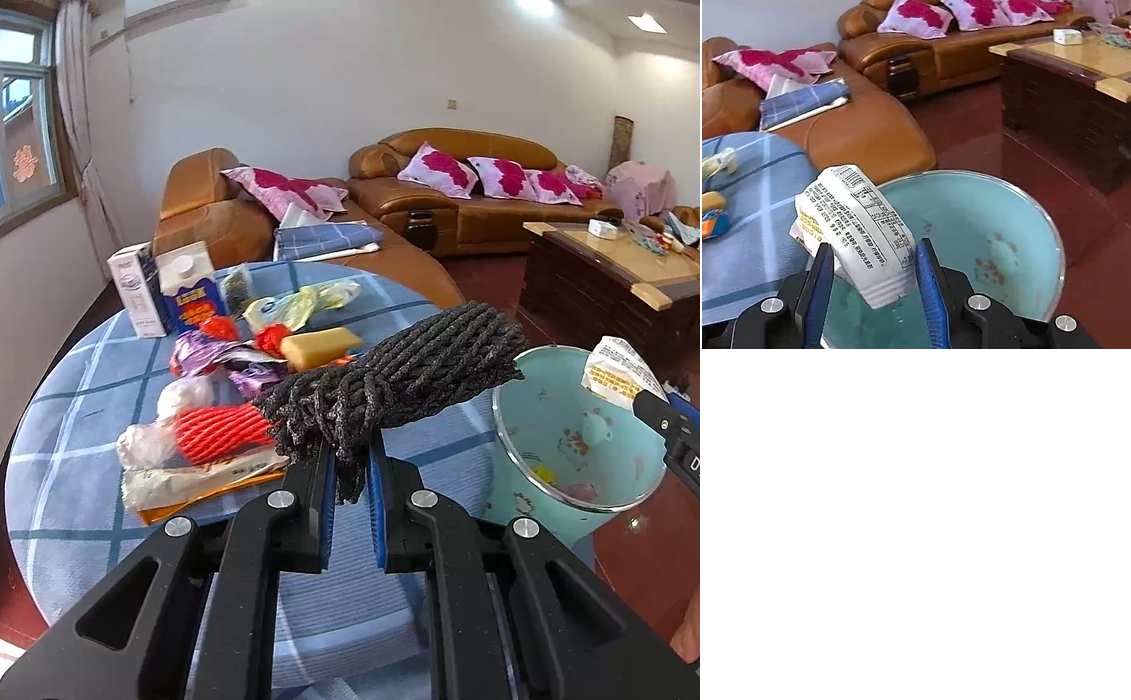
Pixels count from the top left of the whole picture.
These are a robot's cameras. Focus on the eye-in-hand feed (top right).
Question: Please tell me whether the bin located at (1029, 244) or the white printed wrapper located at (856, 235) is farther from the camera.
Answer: The bin.

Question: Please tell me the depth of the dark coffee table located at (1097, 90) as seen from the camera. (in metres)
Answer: About 0.920 m.

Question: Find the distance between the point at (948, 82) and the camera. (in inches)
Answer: About 77.7 in.

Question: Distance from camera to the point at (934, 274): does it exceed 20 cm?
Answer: No.

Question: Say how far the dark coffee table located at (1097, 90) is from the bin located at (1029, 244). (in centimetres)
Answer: About 93.1 cm.

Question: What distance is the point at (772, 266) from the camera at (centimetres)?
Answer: About 22.3 cm.

